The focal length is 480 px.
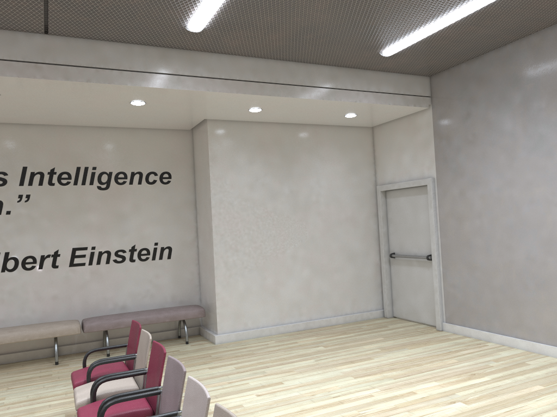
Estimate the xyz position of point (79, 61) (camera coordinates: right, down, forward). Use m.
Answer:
(-2.22, -1.65, 5.38)

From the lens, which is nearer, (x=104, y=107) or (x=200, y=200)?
(x=104, y=107)

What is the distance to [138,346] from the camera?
447 centimetres

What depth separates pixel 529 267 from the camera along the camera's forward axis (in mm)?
6153

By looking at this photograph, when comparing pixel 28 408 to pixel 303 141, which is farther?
pixel 303 141

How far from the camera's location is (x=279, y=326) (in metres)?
7.89

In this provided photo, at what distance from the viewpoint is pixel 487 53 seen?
662 centimetres

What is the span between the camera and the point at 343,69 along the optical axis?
6915mm

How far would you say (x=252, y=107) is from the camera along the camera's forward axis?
6.97 meters

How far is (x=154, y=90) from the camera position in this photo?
5867 mm

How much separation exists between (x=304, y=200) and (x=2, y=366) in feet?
16.9

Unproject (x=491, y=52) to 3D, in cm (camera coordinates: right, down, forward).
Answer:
(290, -213, 656)

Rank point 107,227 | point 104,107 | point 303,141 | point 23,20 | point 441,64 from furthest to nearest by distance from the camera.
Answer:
point 303,141 > point 107,227 > point 441,64 > point 104,107 > point 23,20

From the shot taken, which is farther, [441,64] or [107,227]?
[107,227]

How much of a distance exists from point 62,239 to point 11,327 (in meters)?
1.41

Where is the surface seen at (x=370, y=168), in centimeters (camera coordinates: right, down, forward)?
(170, -76, 892)

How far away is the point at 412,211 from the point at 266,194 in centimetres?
250

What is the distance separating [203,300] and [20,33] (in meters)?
4.79

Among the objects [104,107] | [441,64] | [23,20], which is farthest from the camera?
[441,64]

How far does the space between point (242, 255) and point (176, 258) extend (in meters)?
1.21

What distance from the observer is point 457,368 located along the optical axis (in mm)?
5627

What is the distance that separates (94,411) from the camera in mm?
3564

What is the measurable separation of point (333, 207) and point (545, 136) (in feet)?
11.8
